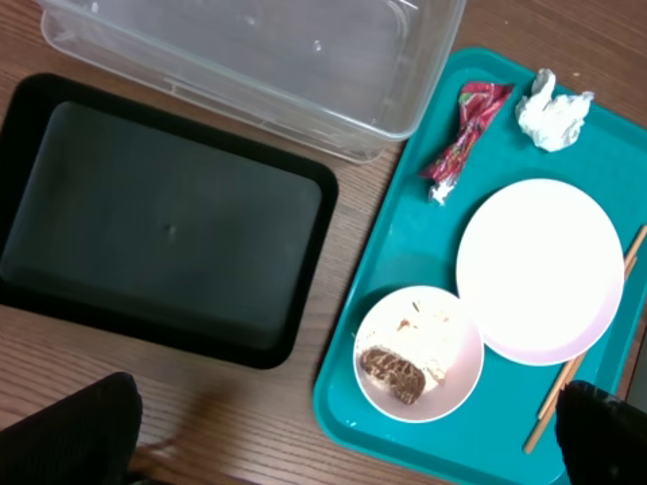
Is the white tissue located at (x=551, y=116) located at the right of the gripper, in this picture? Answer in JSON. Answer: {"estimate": true}
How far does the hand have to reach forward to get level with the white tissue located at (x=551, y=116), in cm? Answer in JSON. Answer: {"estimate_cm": 37.0}
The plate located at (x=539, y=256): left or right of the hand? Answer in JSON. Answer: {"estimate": "right"}
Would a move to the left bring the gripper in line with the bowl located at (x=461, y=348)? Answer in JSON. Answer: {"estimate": false}
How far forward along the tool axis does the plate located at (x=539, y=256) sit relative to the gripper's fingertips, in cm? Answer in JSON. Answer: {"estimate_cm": 33.2}
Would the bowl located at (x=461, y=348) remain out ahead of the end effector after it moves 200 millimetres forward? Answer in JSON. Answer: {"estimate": true}
